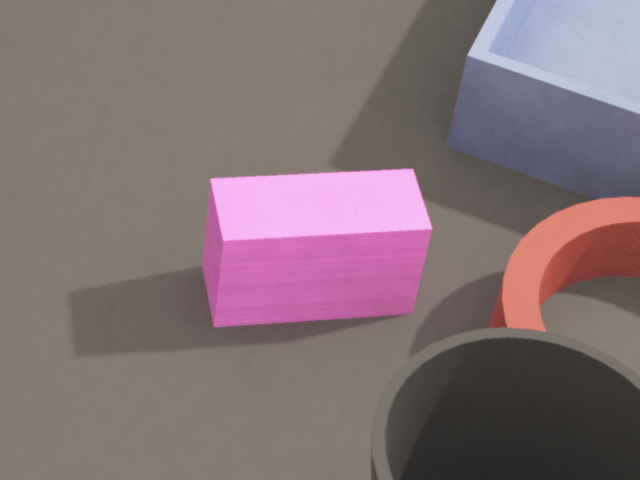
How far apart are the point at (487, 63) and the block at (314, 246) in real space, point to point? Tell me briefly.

Roughly 95mm in a straight line.

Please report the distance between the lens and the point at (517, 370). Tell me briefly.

Close to 389mm.

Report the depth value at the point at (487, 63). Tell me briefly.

Roughly 517mm.

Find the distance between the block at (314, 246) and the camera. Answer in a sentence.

It's 462mm away.

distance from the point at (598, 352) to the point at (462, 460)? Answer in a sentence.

I get 47mm.

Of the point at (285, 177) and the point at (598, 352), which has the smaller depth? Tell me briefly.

Looks like the point at (598, 352).

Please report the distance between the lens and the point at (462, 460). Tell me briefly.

405mm or so.

